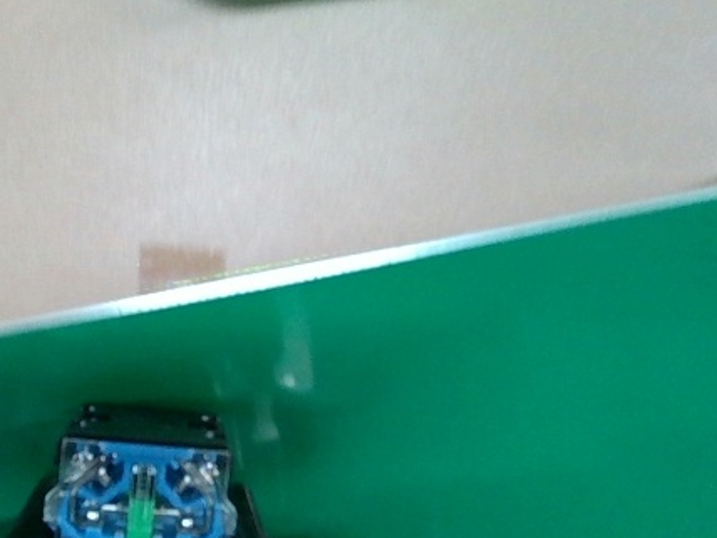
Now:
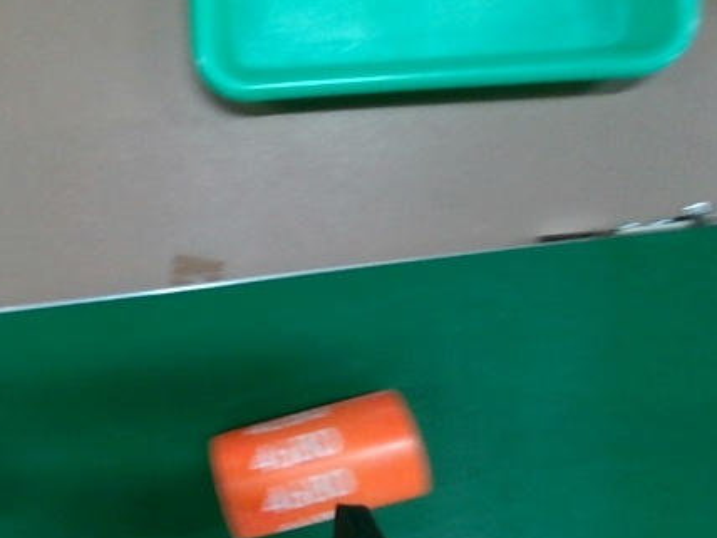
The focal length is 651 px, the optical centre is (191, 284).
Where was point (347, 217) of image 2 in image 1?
[418, 162]
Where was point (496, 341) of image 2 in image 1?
out of view
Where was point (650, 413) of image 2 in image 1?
out of view
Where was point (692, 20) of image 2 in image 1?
out of view
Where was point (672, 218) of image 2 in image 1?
out of view
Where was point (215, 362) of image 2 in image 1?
[242, 432]
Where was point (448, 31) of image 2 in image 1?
out of view
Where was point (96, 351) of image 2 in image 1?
[9, 428]
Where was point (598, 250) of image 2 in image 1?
out of view
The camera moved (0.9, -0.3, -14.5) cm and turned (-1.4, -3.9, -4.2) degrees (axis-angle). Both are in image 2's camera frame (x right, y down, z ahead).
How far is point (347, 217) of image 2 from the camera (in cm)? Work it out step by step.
Same point in image 1: (418, 162)
Lens distortion: small
With the camera's turn undone = (418, 162) rotated by (1.4, 3.9, 4.2) degrees = (479, 161)
Disparity in x = 479 − 347 = 132 px
Pixels from centre = 479 − 191 = 288 px
Depth = (focal length × move right − pixels from centre × move ahead) ÷ disparity = (651 × 0.9 − 288 × (-14.5)) ÷ 132 = (585.9 − (-4176)) ÷ 132 = 4761.9 ÷ 132 = 36.1 cm
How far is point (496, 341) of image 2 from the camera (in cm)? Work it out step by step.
Same point in image 1: out of view, so can't triangulate
Estimated depth ≈ 29.0 cm
